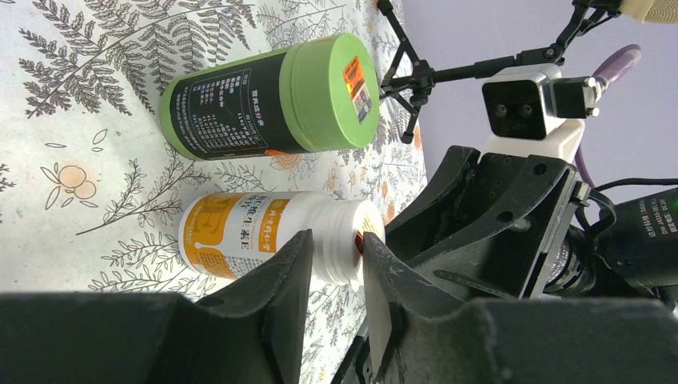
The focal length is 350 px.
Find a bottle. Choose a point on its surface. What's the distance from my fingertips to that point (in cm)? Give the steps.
Where the fingertips would meet: pixel (335, 239), depth ≈ 14.9 cm
Bottle: pixel (283, 102), depth ≈ 14.1 cm
Ahead = object depth − fingertip depth = 14.1 − 14.9 = -0.8 cm
Right of the fingertips ≈ -2.1 cm
Down from the fingertips ≈ -5.7 cm
Straight-line distance = √(ahead² + right² + down²) = √((-0.8)² + (-2.1)² + (-5.7)²) = 6.1 cm
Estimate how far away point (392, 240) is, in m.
0.202
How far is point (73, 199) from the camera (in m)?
0.147
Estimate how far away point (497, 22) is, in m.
0.516
